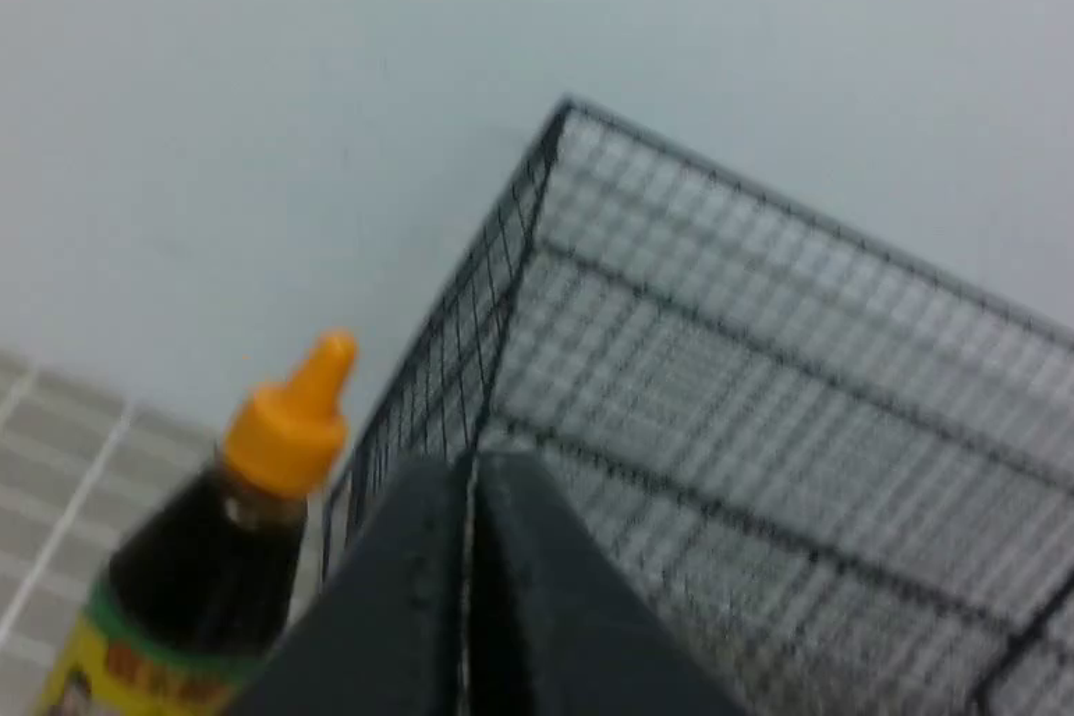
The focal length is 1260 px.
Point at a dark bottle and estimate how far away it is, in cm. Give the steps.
Position in the image: (185, 609)
Edges: (166, 503), (289, 601)
Size in the image = sqrt((289 - 166)**2 + (601 - 503)**2) = 157 px
Actual size ~ 4.7 cm
Depth = focal length * actual size / size in the image = 1260 * 4.7 / 157 = 37.7 cm
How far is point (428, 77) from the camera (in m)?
0.57
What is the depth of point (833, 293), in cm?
60.5
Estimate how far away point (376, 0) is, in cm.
55.3
